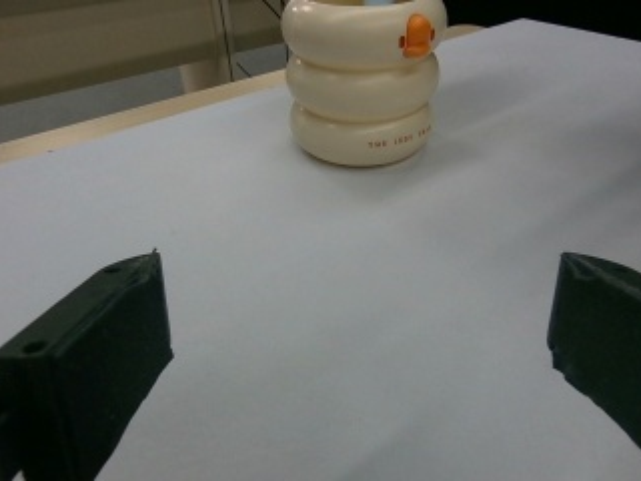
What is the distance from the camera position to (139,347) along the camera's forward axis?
0.264 feet

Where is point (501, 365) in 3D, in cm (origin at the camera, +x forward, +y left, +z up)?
(18.1, -7.6, -5.2)

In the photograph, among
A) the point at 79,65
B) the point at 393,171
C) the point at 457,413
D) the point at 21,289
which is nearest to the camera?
the point at 457,413

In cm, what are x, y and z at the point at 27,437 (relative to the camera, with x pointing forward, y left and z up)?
(6.1, 4.1, -2.8)

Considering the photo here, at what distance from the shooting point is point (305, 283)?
0.727 ft

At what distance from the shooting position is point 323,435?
0.524 feet

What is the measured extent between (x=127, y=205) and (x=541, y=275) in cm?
24.8

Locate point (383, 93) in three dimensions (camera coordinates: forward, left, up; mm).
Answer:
(265, -39, 90)

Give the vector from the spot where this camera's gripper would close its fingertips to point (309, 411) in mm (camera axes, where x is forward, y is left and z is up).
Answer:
(54, 15, -58)

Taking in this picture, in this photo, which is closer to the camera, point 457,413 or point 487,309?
point 457,413

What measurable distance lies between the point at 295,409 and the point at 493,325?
0.10 metres

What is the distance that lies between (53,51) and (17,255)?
1.47m

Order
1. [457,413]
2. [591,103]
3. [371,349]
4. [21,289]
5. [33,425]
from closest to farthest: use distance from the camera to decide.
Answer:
[33,425] → [457,413] → [371,349] → [21,289] → [591,103]

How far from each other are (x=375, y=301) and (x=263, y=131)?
203mm

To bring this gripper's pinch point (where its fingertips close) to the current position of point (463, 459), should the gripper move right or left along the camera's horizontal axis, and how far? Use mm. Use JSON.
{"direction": "right", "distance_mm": 40}

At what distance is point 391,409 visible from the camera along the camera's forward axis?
0.549ft

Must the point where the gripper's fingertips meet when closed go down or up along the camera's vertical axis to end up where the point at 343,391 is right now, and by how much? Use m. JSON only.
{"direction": "down", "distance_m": 0.053}

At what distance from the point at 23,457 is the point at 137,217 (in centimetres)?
22.3

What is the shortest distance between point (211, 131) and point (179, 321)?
20.5 cm

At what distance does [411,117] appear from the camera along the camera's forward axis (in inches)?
11.24

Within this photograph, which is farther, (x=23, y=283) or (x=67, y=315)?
(x=23, y=283)

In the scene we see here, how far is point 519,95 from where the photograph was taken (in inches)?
15.83

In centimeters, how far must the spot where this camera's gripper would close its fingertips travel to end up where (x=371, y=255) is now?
12.4

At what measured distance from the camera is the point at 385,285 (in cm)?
21.8

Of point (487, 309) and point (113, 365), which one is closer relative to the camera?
point (113, 365)

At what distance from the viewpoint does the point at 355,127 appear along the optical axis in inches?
11.13

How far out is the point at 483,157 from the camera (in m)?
0.32
